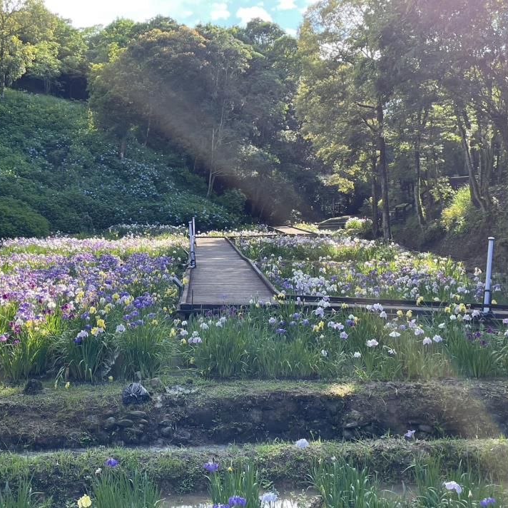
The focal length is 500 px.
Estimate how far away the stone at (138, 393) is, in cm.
418.4
